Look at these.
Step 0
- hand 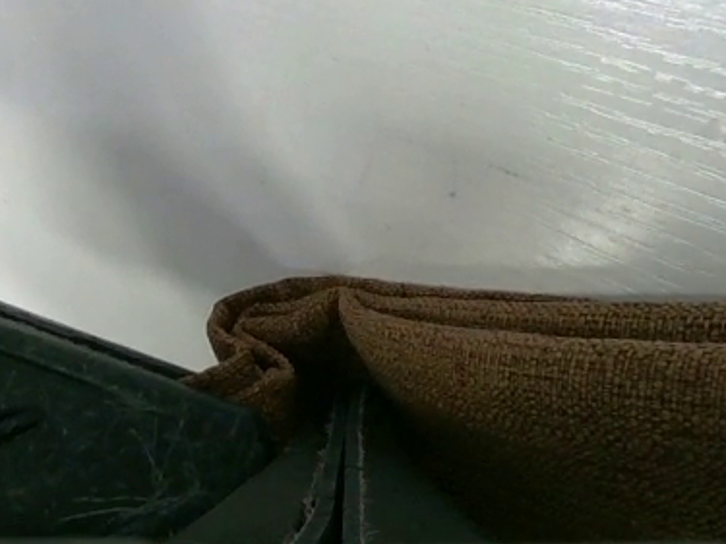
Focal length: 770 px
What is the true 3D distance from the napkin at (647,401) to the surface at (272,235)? Best guess: 85 millimetres.
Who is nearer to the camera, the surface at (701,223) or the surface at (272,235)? The surface at (701,223), it seems.
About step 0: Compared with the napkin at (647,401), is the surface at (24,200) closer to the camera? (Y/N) N
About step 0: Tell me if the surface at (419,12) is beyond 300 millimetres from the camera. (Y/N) N
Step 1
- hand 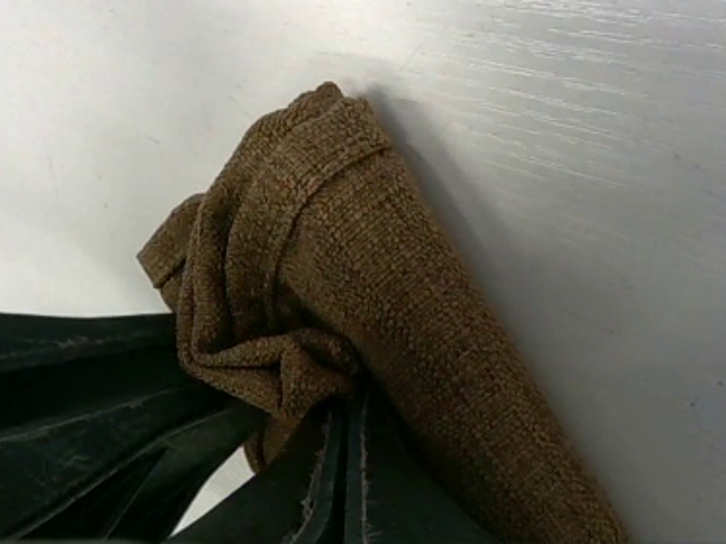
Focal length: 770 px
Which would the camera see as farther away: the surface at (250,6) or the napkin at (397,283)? That's the surface at (250,6).
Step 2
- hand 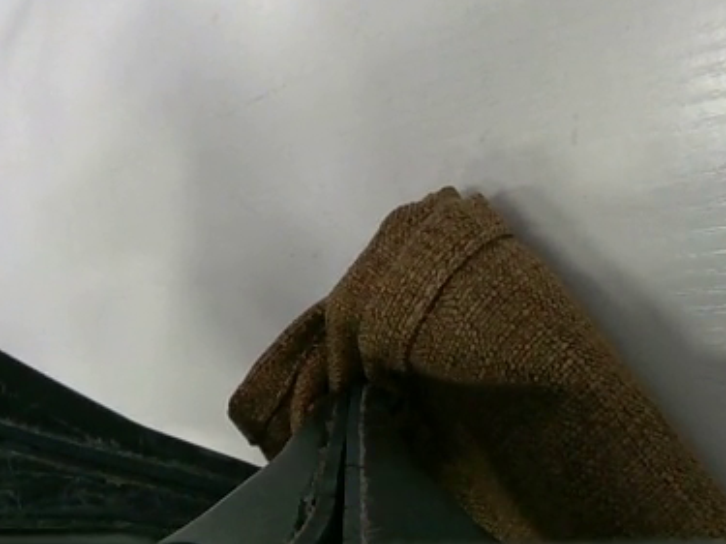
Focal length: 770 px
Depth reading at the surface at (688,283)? About 119 millimetres from the camera.
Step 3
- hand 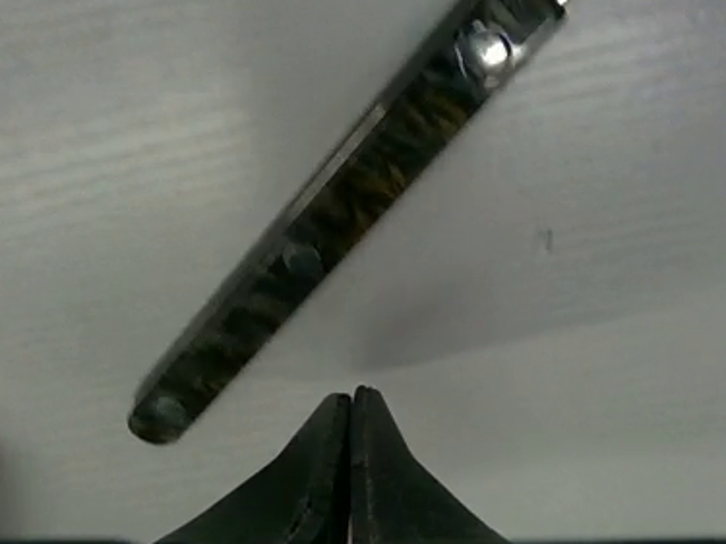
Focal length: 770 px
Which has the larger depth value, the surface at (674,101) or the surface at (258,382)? It would be the surface at (258,382).
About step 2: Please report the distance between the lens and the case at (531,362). Looks like 126 millimetres.
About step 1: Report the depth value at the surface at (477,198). Approximately 126 millimetres.
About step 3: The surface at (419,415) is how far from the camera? 172 millimetres or so.
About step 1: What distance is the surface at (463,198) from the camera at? It's 128 millimetres away.
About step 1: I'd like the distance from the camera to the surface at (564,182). About 114 millimetres from the camera.
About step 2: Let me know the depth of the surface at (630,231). 125 millimetres, roughly.
